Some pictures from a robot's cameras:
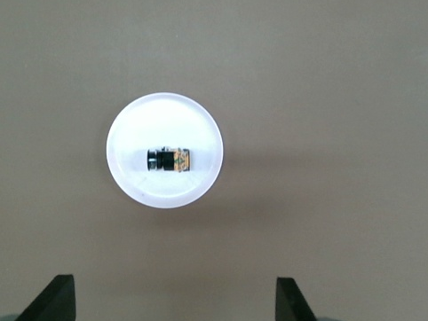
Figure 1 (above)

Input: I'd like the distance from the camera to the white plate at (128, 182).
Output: Looks like 55.5 cm.
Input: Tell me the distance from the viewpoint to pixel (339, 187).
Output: 58.7 cm, roughly.
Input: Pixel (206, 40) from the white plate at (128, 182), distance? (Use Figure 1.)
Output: Somewhere around 25.8 cm.
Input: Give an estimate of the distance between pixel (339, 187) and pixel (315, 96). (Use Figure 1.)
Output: It comes to 15.8 cm.
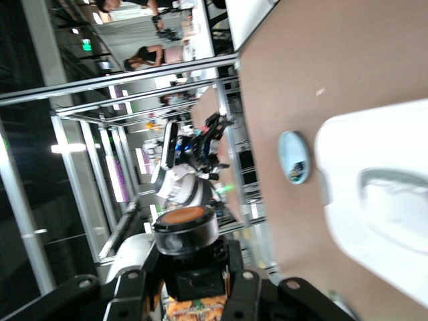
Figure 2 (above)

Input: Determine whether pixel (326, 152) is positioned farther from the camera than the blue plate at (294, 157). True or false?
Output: False.
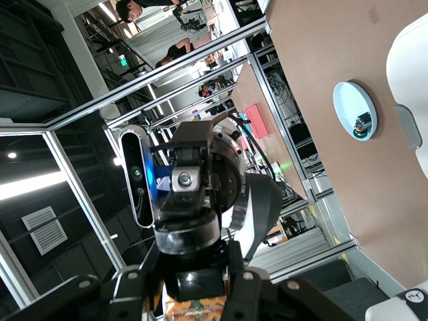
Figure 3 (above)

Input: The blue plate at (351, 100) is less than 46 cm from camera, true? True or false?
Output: False.
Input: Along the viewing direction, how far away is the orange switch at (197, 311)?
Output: About 13.4 cm.
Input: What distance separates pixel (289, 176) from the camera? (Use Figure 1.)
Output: Depth: 57.9 cm.
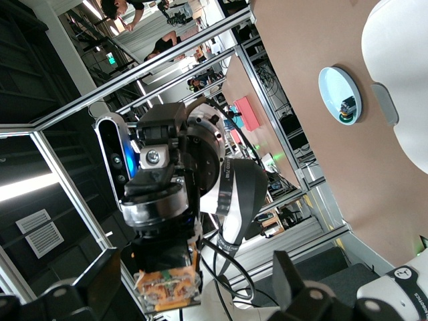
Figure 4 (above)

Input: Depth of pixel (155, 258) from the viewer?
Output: Pixel (155, 258) sits about 19.7 cm away.
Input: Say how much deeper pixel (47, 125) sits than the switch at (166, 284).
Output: About 102.6 cm.
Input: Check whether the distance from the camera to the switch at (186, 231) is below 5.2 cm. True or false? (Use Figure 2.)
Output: False.
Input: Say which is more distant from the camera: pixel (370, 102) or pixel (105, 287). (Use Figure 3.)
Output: pixel (370, 102)
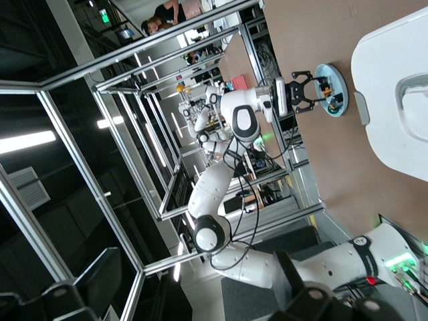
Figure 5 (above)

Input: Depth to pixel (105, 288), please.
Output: It's 12.8 cm away.
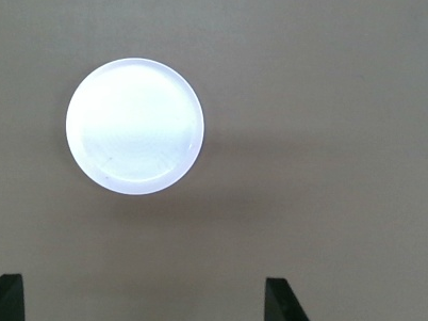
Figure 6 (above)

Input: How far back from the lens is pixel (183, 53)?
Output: It's about 54.8 cm away.
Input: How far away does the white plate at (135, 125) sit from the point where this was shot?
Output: Roughly 55.6 cm.
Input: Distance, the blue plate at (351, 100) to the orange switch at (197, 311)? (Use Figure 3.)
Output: roughly 78.1 cm
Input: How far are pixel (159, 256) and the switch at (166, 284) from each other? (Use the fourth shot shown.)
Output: Looks like 2.3 cm.
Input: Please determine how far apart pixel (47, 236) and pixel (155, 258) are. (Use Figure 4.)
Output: Just about 407.8 cm.
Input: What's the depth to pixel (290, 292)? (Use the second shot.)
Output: About 10.4 cm from the camera.
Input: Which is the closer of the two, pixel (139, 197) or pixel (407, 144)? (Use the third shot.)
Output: Pixel (139, 197) is nearer.
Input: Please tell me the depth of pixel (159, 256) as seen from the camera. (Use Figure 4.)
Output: Depth: 19.6 cm.
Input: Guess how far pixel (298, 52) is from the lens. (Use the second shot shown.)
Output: Its depth is about 73.3 cm.
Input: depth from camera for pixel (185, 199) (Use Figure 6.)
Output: About 59.1 cm from the camera.
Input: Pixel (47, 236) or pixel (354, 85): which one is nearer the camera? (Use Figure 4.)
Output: The nearer one is pixel (354, 85).
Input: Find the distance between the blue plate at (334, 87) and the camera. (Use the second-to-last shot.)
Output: I'd say 84.0 cm.
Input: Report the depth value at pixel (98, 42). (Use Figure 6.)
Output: Estimated at 53.2 cm.
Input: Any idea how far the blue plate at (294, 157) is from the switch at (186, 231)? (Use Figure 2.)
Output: roughly 80.8 cm
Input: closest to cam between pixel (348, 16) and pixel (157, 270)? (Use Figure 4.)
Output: The nearer one is pixel (157, 270).
